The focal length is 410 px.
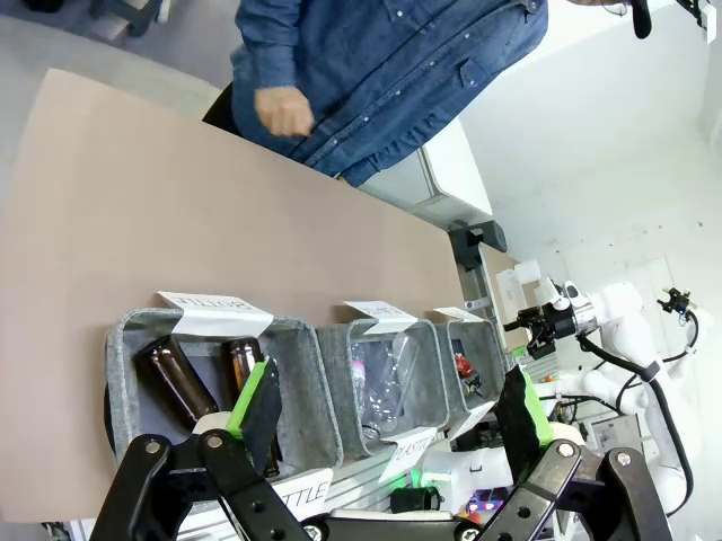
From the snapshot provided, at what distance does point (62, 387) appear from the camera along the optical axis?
1.234 ft

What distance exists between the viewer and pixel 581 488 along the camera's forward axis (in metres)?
0.09

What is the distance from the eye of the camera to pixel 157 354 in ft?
1.45

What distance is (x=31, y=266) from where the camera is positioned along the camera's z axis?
385mm

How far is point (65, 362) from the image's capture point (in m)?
0.39

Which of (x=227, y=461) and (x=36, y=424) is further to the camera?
(x=36, y=424)

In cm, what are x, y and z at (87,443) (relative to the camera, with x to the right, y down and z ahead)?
(-30.5, 19.0, 37.6)

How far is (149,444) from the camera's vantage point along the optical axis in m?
0.10

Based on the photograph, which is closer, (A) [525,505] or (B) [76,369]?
(A) [525,505]

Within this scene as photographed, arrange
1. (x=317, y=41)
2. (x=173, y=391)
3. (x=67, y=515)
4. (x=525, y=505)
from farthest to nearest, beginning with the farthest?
(x=317, y=41) > (x=173, y=391) > (x=67, y=515) > (x=525, y=505)

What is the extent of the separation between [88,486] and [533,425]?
472mm

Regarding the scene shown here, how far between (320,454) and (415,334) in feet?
1.42

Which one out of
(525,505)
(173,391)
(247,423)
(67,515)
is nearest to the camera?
(525,505)

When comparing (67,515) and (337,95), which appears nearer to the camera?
(67,515)

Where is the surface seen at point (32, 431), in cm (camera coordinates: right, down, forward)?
(-35.0, 16.6, 32.6)

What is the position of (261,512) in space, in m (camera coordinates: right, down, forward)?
(-0.020, 0.051, 0.078)

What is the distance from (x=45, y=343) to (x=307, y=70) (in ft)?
1.96

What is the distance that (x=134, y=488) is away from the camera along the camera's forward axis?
0.08 m

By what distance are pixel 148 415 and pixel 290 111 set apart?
503mm

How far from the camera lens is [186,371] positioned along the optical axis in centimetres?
46.0

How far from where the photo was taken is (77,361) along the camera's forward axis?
1.316 feet

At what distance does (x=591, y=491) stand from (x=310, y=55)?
726 millimetres

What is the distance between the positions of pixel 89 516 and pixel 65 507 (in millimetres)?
31
